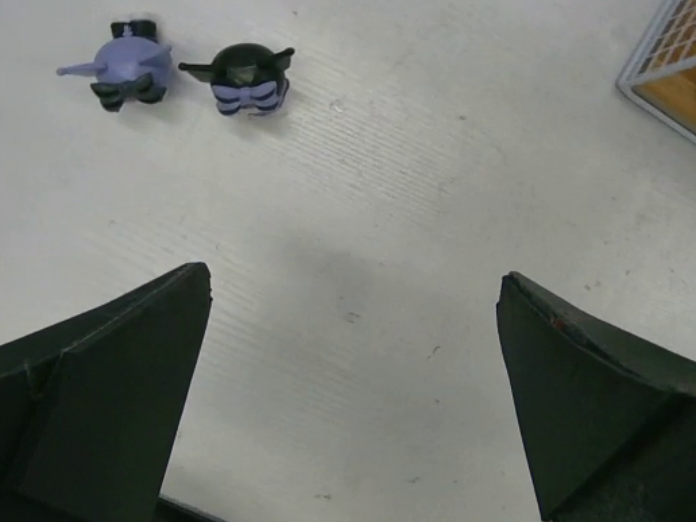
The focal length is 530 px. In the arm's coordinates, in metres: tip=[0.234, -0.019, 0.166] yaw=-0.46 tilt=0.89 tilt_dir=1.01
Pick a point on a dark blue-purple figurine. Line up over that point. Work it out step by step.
Dark blue-purple figurine: pixel (131, 65)
Spot straight below the gripper: (333, 249)
Gap right in the picture ≈ -0.098 m
Gap up in the picture ≈ 0.090 m
Picture right, in the arm's axes = (cos(yaw), sin(yaw)) = (cos(-0.46), sin(-0.46)) = (0.896, -0.444)
Picture up, in the arm's axes = (-sin(yaw), cos(yaw)) = (0.444, 0.896)
Move = gap right × picture right + gap up × picture up = -0.098 × (0.896, -0.444) + 0.090 × (0.444, 0.896) = (-0.048, 0.124) m
Target = tip + move = (0.234, -0.019) + (-0.048, 0.124) = (0.186, 0.105) m
Distance to move = √((-0.048)² + 0.124²) = 0.133 m
Lined up to begin with (within 0.02 m)? 0.133 ≥ 0.02, so no
